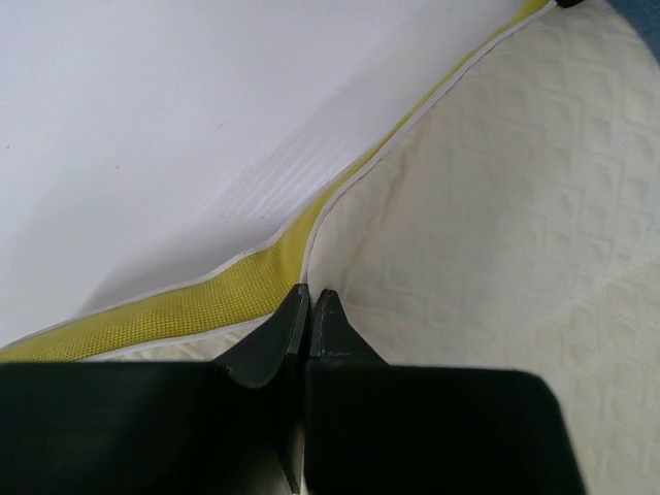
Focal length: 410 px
- camera-to-surface at x=34, y=84 distance: 27.0 centimeters
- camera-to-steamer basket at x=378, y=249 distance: can't see any steamer basket
- depth at the surface at x=443, y=241: 19.4 centimeters
